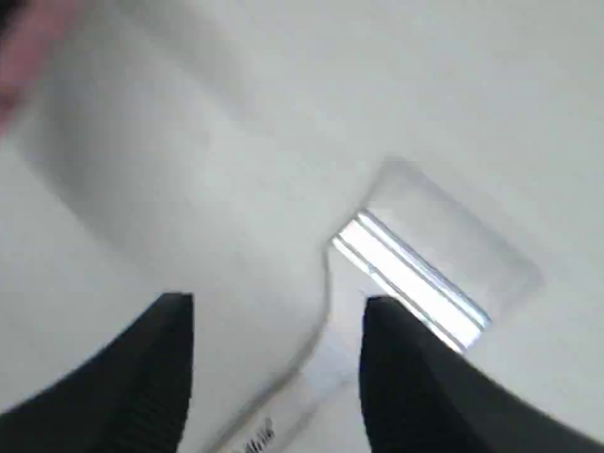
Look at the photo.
<question>Camera view: the paintbrush at (411,277) left or right of the gripper?</question>
<answer>Right.</answer>
<question>Give me the depth of the paintbrush at (411,277). Roughly is fine.</question>
<answer>318 mm.</answer>
